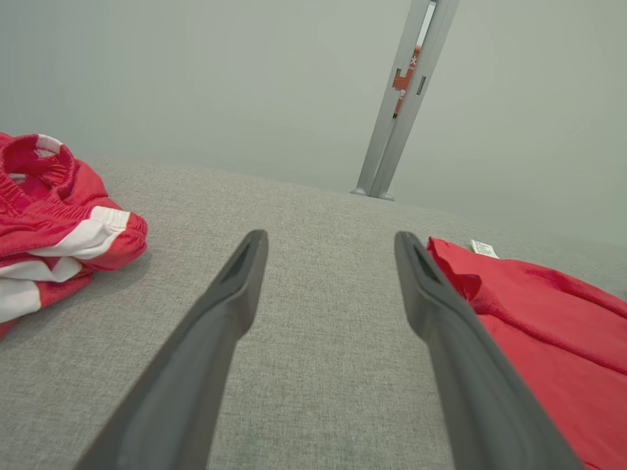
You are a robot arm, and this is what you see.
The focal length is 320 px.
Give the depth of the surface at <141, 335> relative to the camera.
7.6 in

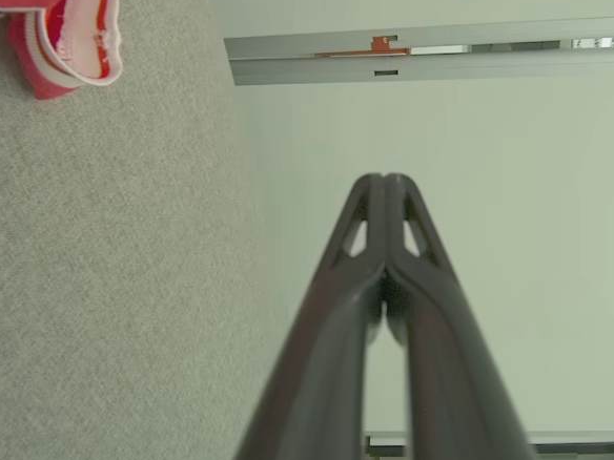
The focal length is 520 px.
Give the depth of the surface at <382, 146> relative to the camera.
30.9 in

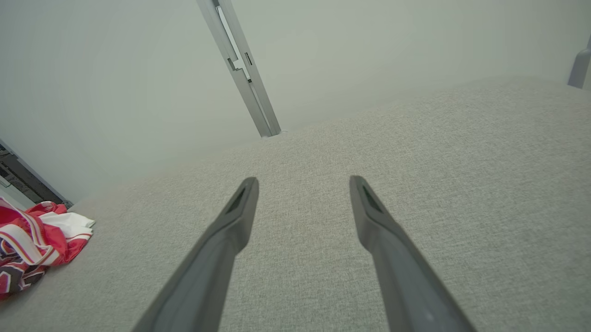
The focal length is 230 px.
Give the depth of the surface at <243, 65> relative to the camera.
26.0 in

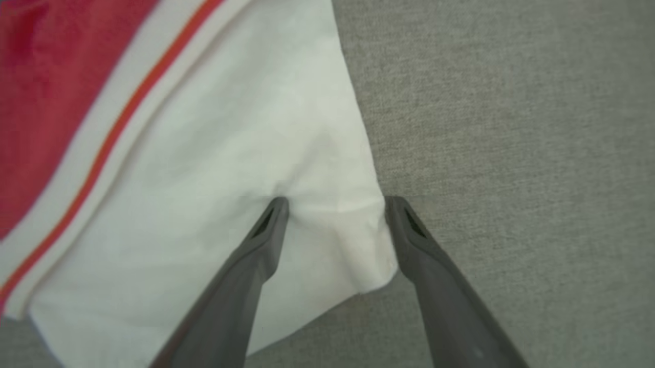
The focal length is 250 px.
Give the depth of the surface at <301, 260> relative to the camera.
3.8 in

